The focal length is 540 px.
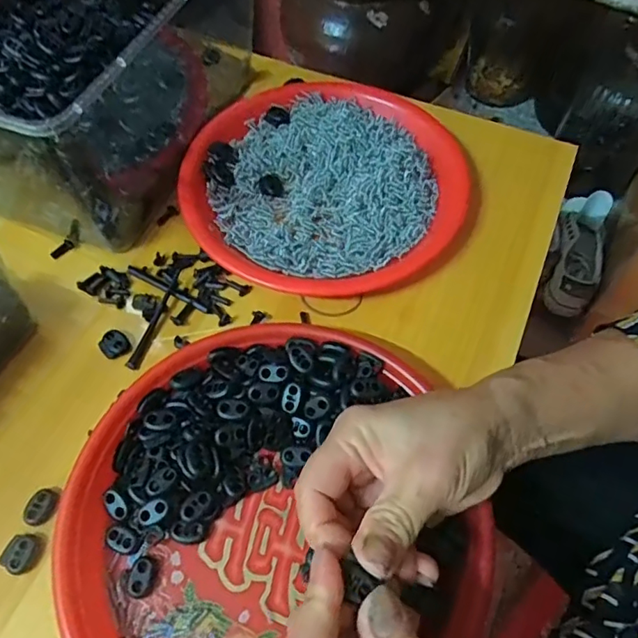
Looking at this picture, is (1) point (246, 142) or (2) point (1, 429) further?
(1) point (246, 142)

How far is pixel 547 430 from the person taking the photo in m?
0.28

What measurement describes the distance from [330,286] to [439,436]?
169mm

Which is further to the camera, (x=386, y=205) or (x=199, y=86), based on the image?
(x=199, y=86)

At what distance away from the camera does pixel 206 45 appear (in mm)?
521

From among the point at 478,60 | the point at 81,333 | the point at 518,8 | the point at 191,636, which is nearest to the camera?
the point at 191,636

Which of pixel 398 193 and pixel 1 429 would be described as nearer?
pixel 1 429

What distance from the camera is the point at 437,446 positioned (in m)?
0.24

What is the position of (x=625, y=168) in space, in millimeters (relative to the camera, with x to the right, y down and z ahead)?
(580, -285, 1015)

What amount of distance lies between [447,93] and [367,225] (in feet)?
3.16

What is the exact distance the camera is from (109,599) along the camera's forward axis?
298 mm

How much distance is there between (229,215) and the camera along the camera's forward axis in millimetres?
431

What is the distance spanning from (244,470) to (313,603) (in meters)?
0.13

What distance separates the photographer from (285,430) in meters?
0.33

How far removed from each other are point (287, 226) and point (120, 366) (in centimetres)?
16.4

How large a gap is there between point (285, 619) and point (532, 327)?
30.26 inches

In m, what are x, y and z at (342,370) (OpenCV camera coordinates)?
(0.015, 0.033, 0.337)

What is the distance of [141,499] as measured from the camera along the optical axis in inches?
12.48

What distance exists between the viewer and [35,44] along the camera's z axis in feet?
1.41

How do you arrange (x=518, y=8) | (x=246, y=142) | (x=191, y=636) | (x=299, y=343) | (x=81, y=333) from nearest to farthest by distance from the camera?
(x=191, y=636), (x=299, y=343), (x=81, y=333), (x=246, y=142), (x=518, y=8)

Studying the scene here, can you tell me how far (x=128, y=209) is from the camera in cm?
40.9

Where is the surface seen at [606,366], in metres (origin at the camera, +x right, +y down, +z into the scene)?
(0.160, 0.026, 0.298)

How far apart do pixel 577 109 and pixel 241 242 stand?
840 mm
